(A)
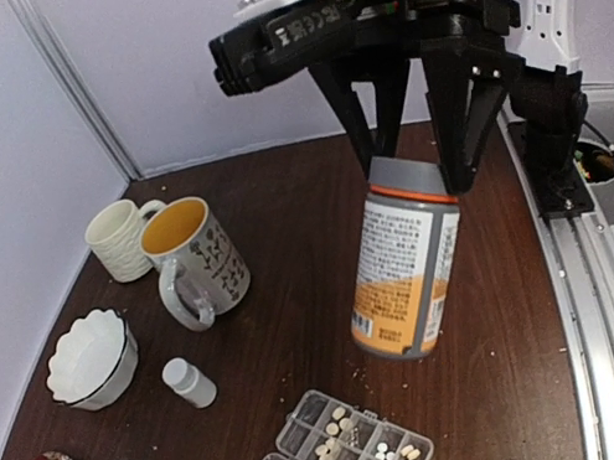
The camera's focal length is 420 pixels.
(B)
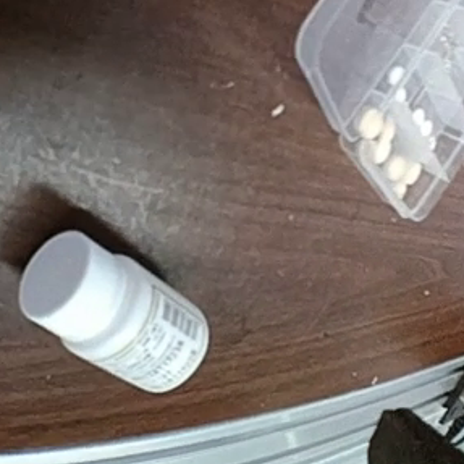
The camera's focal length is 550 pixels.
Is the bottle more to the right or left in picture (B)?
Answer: left
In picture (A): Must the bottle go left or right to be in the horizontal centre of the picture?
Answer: left
